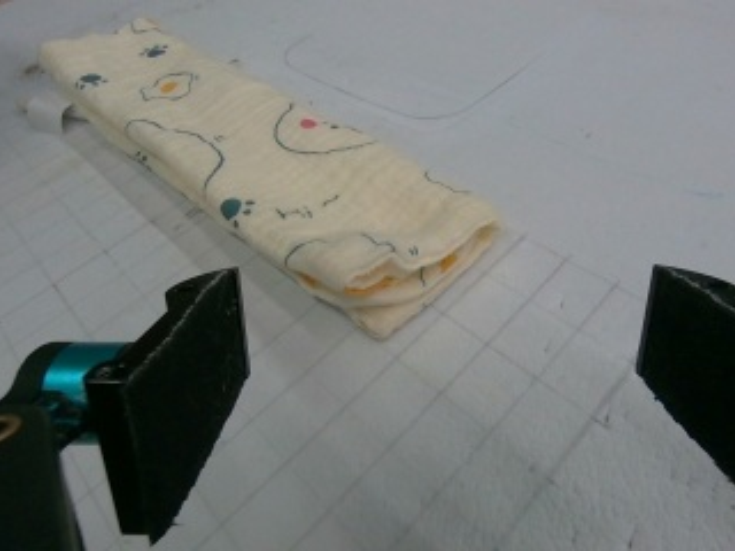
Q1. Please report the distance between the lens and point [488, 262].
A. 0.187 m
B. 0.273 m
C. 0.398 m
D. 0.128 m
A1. A

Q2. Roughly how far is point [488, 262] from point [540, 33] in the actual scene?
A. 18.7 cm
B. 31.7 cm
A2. A

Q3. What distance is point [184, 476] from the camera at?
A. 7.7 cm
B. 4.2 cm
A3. A

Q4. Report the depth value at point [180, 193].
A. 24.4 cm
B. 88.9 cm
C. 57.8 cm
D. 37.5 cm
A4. A

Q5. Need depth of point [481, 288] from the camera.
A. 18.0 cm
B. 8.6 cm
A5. A

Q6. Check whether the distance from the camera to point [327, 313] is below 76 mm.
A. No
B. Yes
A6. A

